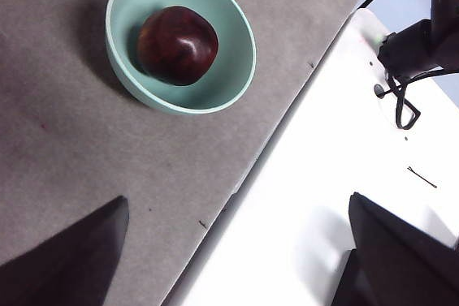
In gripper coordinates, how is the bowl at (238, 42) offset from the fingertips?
I'd say 2 mm to the left, 19 mm up and 215 mm forward.

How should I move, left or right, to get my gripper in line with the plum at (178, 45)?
Left, judging by the image.

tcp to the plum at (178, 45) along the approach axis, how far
Close to 166 mm.

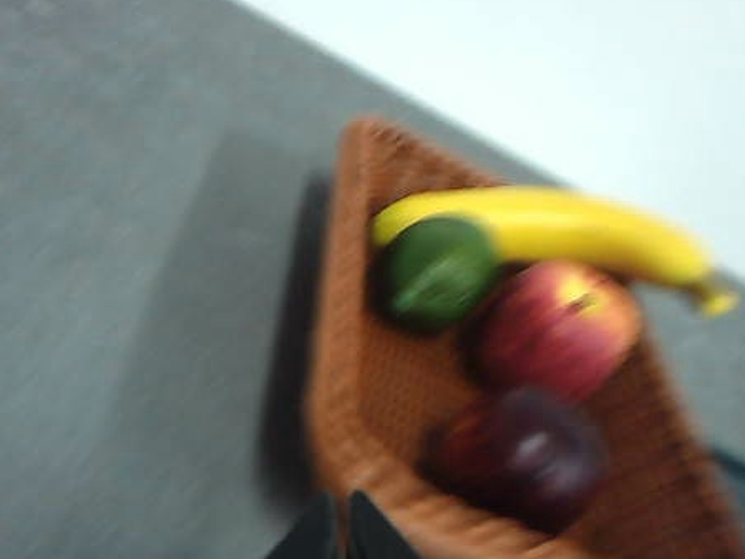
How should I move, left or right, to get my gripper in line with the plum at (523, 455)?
Right, judging by the image.

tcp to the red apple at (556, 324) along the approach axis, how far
Close to 223 mm.

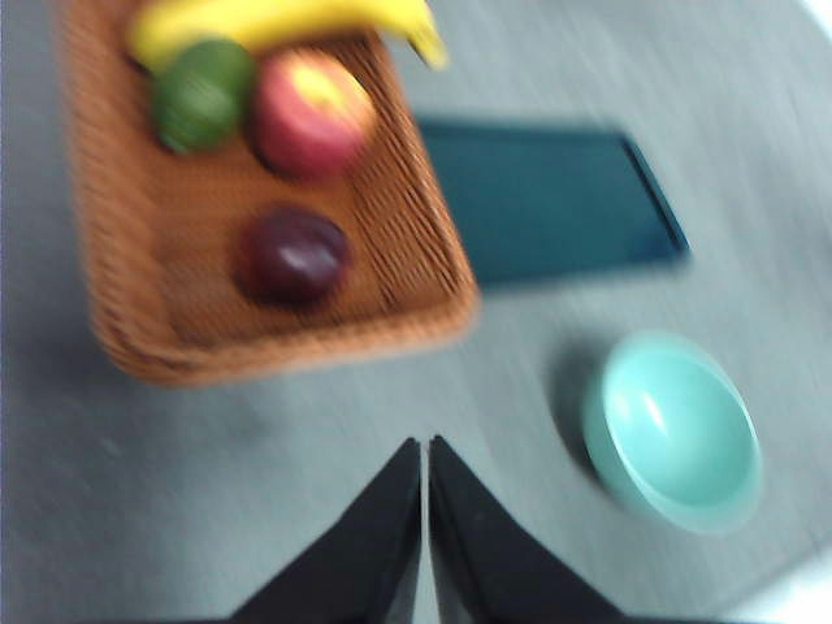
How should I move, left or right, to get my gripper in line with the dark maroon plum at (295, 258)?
Left, judging by the image.

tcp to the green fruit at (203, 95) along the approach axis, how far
Close to 256 mm.

